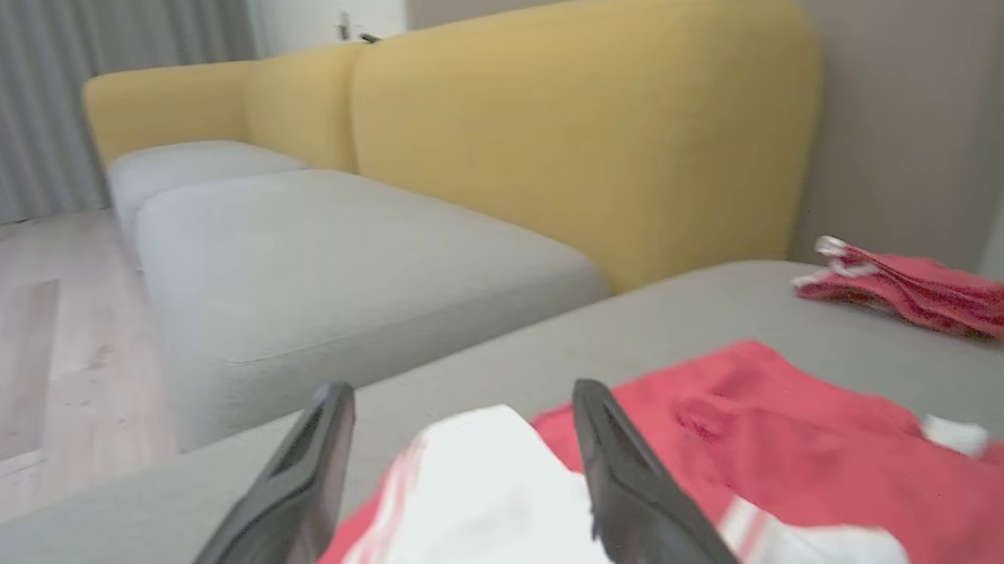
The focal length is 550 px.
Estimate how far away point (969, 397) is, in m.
0.345
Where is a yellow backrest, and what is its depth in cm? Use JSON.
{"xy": [601, 117], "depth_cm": 76.6}
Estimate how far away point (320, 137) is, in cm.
171.4
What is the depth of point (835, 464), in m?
0.257
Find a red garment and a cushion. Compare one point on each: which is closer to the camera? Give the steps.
Red garment: at (958, 303), depth ≈ 41.6 cm
Cushion: at (331, 278), depth ≈ 67.5 cm
Compare the depths: 41.6 < 67.5
Closer: red garment
